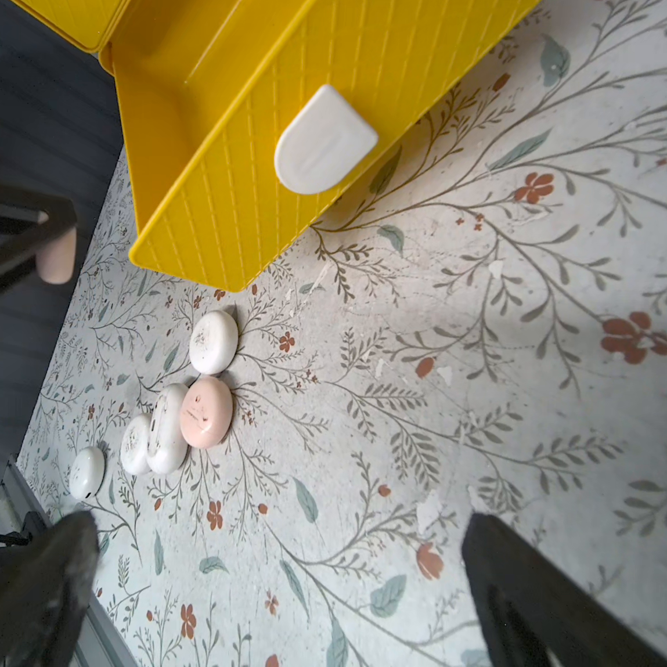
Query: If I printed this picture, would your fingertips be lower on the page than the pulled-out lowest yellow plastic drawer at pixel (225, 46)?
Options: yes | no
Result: yes
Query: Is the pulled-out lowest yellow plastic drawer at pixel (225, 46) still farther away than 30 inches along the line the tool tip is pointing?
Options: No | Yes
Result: No
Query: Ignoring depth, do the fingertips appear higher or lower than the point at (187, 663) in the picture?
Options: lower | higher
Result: higher
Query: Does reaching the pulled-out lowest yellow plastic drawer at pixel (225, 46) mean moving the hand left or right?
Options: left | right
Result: left
